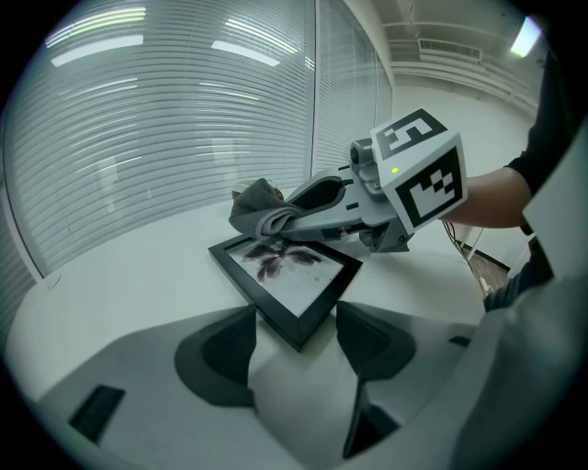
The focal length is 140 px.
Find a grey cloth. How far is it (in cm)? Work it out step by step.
Pixel: (258, 214)
Edge pixels: (246, 234), (277, 196)
Span in the image = sqrt((277 - 246)^2 + (234 - 196)^2) = 49 px
True span: about 5.4 cm
Distance = focal length * true span / span in the image = 140 * 5.4 / 49 = 15.4 cm
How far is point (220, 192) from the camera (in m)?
0.398
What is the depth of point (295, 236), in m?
0.163
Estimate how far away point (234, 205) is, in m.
0.160
